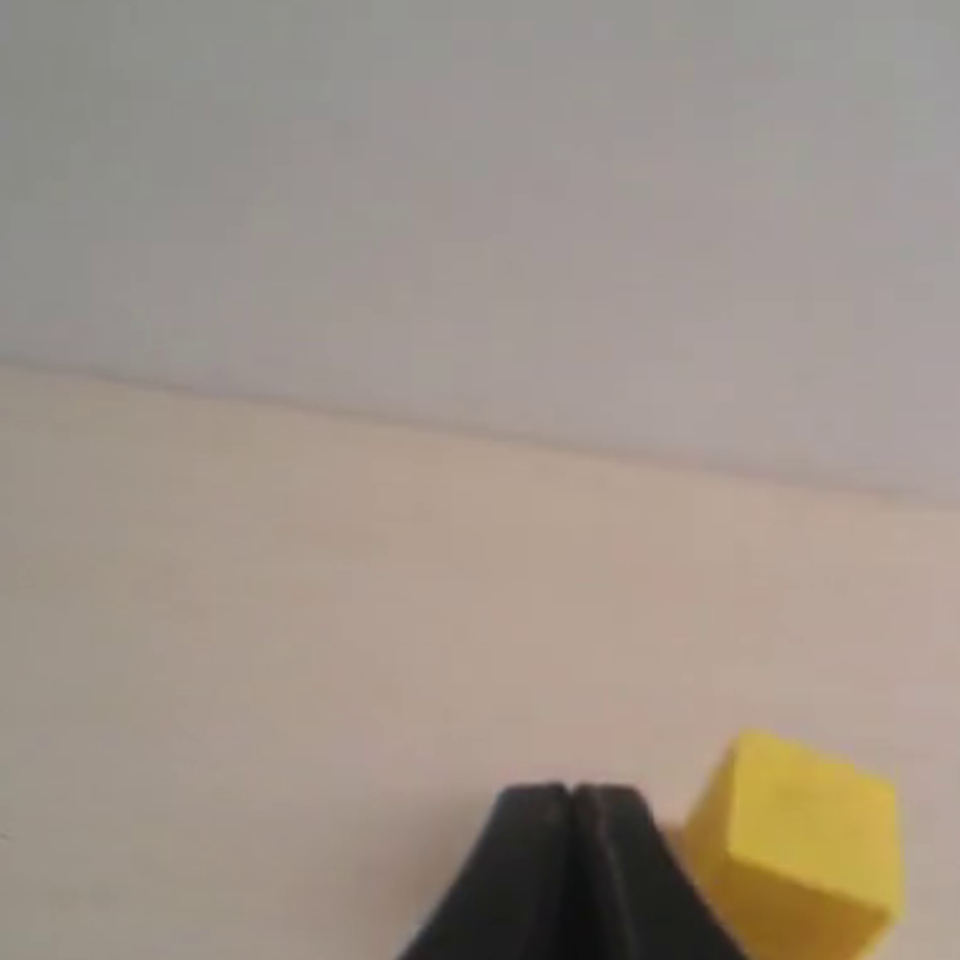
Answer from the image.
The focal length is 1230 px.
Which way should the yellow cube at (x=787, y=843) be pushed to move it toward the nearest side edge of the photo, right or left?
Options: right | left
right
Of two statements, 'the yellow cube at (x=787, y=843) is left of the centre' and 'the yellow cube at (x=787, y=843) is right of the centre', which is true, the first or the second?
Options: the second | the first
the second
